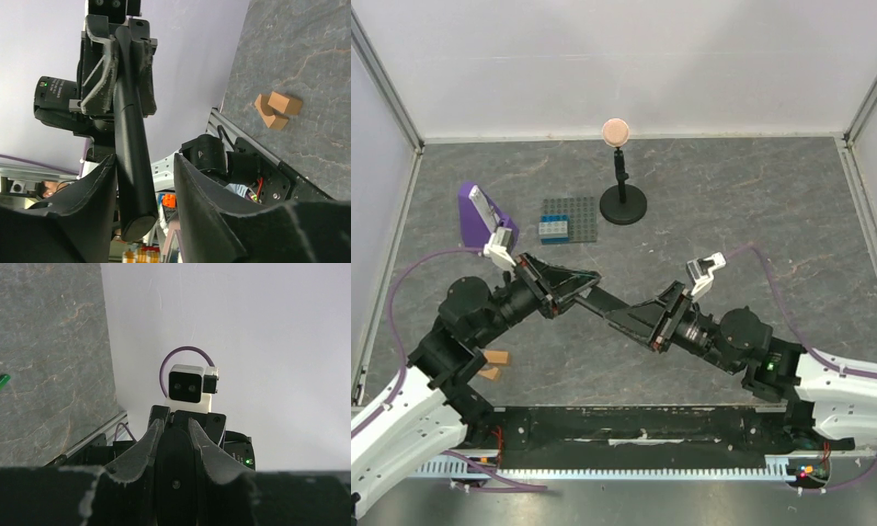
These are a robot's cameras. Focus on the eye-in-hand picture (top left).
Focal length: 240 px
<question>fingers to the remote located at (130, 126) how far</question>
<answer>3.1 centimeters</answer>
